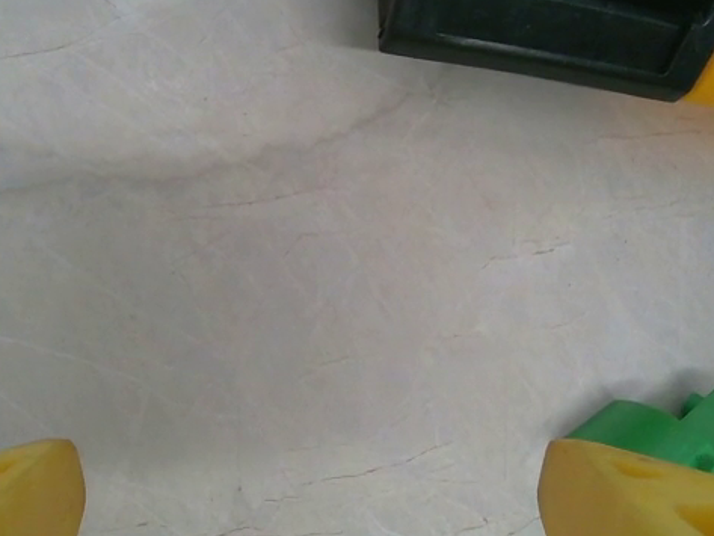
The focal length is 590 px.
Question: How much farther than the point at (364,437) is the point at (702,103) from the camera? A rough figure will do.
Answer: 5 cm.

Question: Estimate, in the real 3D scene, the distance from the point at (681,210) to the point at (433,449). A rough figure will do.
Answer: 15 cm.

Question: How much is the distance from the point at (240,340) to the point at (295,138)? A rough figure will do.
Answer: 7 cm.

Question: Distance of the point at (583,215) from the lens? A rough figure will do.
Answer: 24 cm.

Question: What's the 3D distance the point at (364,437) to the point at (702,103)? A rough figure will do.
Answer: 18 cm.

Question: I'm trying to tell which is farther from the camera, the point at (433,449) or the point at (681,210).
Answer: The point at (681,210).

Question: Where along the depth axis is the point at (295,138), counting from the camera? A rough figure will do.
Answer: 20 cm.

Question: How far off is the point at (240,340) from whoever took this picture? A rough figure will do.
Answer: 18 cm.

